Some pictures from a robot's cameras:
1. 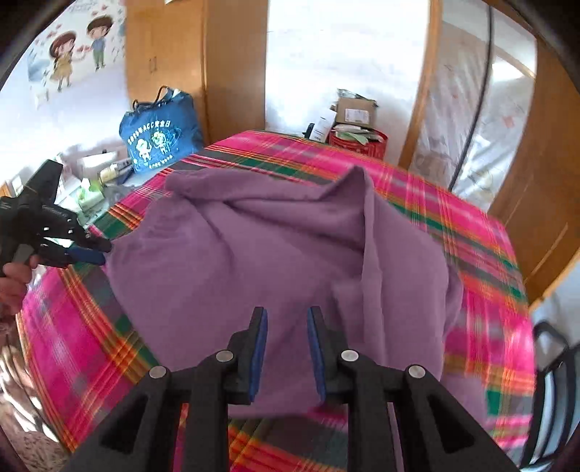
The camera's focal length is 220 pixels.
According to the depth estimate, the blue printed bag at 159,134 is 0.65 metres from the camera.
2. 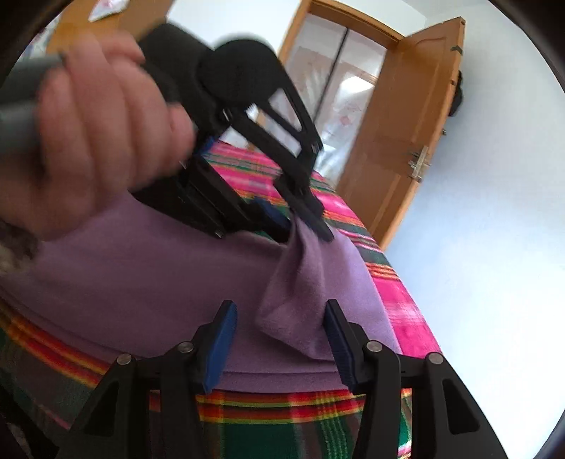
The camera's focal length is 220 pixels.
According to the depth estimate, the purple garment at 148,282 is 0.15 metres from the camera.
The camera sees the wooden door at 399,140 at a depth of 1.19 metres.
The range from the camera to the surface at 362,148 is 1.76 metres.
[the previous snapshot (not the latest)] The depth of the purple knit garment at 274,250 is 0.26 metres.
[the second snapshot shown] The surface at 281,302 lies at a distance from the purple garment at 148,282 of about 0.11 metres.
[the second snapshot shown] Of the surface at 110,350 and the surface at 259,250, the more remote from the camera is the surface at 259,250.
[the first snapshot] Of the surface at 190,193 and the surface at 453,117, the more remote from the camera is the surface at 453,117.
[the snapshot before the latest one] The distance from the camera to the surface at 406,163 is 1.29 metres.
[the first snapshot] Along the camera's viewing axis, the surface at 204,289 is 0.23 metres out.
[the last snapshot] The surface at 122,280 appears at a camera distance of 0.14 metres.
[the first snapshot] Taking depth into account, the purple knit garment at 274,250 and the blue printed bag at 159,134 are 0.75 metres apart.
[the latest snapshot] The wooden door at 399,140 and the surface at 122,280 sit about 1.61 metres from each other.
